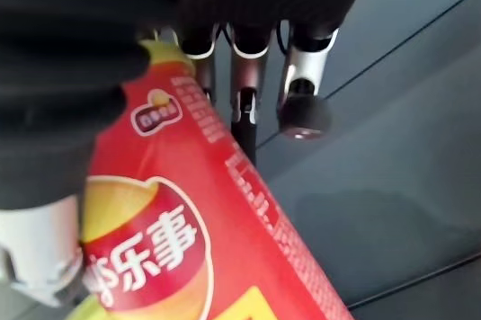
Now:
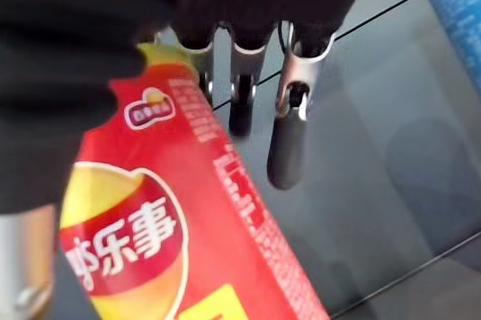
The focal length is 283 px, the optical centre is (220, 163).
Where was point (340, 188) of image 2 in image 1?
[446, 161]
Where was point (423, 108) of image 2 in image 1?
out of view
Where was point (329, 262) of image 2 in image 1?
[435, 221]
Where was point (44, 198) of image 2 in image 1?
on the gripper
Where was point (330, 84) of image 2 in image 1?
[435, 65]
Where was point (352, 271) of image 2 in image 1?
[457, 228]
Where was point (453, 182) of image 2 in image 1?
out of view
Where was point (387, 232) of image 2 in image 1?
out of view
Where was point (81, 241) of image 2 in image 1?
moved
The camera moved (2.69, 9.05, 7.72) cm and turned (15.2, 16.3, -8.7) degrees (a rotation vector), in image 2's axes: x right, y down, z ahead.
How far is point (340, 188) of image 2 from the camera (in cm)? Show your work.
Match in image 1: (446, 161)
Lens distortion: small
With the camera's turn undone = (446, 161) rotated by (-15.2, -16.3, 8.7) degrees = (336, 257)
Shift in y = 257 - 188 = 69 px
Pixels from centre = 257 - 163 = 94 px
Depth = (focal length · move down - pixels from centre · move ahead) / shift = (283 · 9.05 - 94 · 7.72) / 69 = (2561.15 - 725.68) / 69 = 1835.47 / 69 = 26.6 cm
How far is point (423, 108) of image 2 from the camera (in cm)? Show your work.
Match in image 1: out of view, so can't triangulate
Depth ≈ 26.6 cm
